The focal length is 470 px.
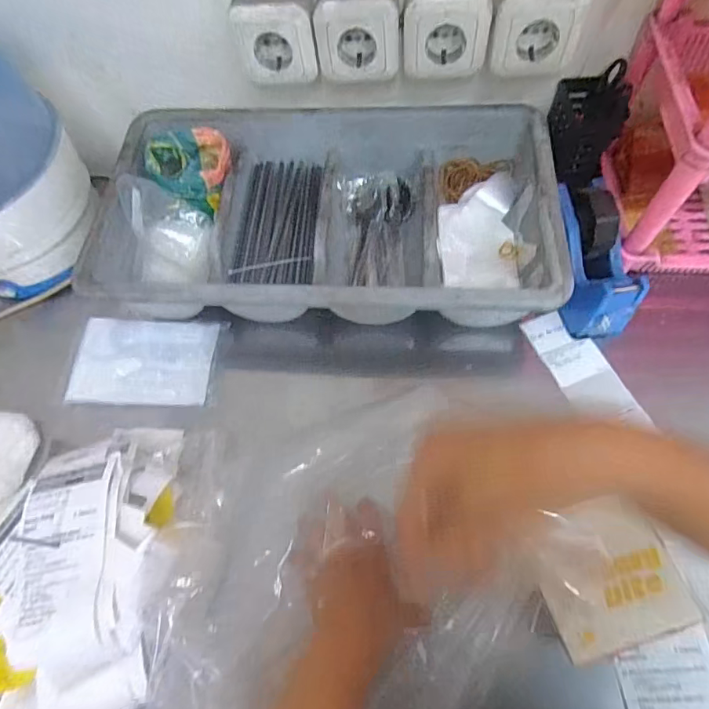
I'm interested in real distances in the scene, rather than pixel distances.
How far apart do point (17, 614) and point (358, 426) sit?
31.6cm

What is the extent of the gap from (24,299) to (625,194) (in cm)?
79.2

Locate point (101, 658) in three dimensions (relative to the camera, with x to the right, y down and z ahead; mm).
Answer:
(-192, 231, 355)

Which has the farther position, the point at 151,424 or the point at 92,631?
the point at 151,424

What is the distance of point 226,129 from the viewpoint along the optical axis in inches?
24.33

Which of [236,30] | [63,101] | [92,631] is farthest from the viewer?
[63,101]

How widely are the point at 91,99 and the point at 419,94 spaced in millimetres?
407

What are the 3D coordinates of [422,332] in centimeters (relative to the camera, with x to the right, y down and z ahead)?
(8.5, -2.8, 58.7)

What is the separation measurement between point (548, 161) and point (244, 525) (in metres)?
0.50

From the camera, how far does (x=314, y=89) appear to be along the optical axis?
1.814ft

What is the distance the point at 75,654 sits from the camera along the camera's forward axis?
35.8 centimetres

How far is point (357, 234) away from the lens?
22.80 inches

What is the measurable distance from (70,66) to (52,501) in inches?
19.93

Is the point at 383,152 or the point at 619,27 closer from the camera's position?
the point at 619,27

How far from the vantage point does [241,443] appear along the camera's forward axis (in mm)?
485

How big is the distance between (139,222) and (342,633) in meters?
0.46

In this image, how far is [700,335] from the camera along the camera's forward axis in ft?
1.92

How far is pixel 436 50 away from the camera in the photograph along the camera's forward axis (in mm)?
480

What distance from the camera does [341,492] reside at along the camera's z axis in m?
0.44

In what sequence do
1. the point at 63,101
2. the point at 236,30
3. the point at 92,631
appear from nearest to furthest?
the point at 92,631 < the point at 236,30 < the point at 63,101

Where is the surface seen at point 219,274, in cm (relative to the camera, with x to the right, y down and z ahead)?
(-15.3, -9.2, 53.3)

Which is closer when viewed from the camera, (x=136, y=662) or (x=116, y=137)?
(x=136, y=662)

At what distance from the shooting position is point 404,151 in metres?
0.62
